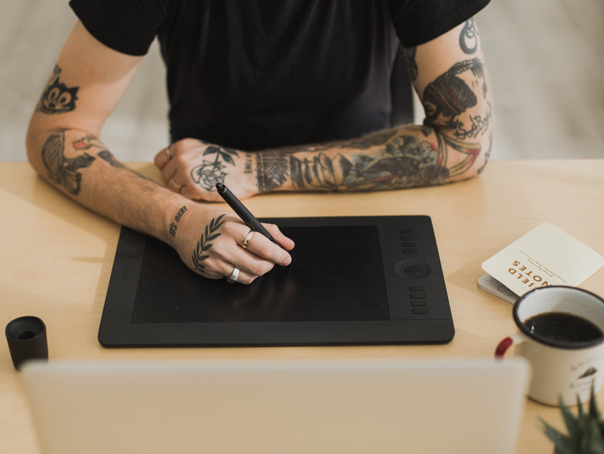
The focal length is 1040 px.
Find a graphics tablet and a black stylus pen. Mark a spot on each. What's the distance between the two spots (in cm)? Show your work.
Graphics tablet: pixel (289, 298), depth ≈ 111.2 cm
Black stylus pen: pixel (243, 211), depth ≈ 115.4 cm
Gap across the image ≈ 10.4 cm
Depth gap = 115.4 − 111.2 = 4.2 cm
Distance = √(gap across the image² + depth gap²) = √(10.4² + 4.2²) = 11.2 cm
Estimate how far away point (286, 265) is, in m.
1.152
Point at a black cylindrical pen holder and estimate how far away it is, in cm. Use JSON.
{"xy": [26, 339], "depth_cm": 104.1}
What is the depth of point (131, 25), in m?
1.340
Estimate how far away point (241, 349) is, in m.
1.064
